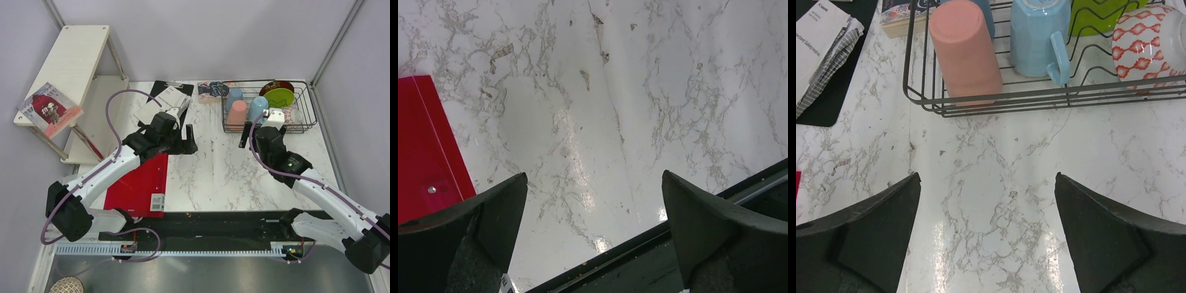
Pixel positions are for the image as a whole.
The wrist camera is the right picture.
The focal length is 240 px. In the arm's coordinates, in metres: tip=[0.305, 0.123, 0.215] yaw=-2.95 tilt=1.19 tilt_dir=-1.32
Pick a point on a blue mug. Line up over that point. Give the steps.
Blue mug: at (1036, 37)
Going straight down, the gripper lands at: (1008, 205)
Offset right in the image ≈ 0.047 m
Offset up in the image ≈ 0.191 m
Image right, in the arm's axes = (cos(yaw), sin(yaw)) = (cos(-2.95), sin(-2.95)) = (-0.982, -0.190)
Image up, in the arm's axes = (-sin(yaw), cos(yaw)) = (0.190, -0.982)
Move = offset right × image right + offset up × image up = 0.047 × (-0.982, -0.190) + 0.191 × (0.190, -0.982) = (-0.010, -0.196) m
New position = tip + move = (0.305, 0.123) + (-0.010, -0.196) = (0.295, -0.073) m
Length of the move = √((-0.010)² + (-0.196)²) = 0.196 m
Lined up to begin with (within 0.02 m)? 0.196 ≥ 0.02, so no
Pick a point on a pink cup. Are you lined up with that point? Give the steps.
Pink cup: at (963, 52)
Going straight down, the gripper lands at: (1008, 205)
Offset right in the image ≈ -0.036 m
Offset up in the image ≈ 0.154 m
Image right, in the arm's axes = (cos(yaw), sin(yaw)) = (cos(-2.95), sin(-2.95)) = (-0.982, -0.190)
Image up, in the arm's axes = (-sin(yaw), cos(yaw)) = (0.190, -0.982)
Move = offset right × image right + offset up × image up = -0.036 × (-0.982, -0.190) + 0.154 × (0.190, -0.982) = (0.065, -0.144) m
New position = tip + move = (0.305, 0.123) + (0.065, -0.144) = (0.370, -0.021) m
Length of the move = √(0.065² + (-0.144)²) = 0.158 m
Lined up (within 0.02 m)? 0.158 ≥ 0.02, so no
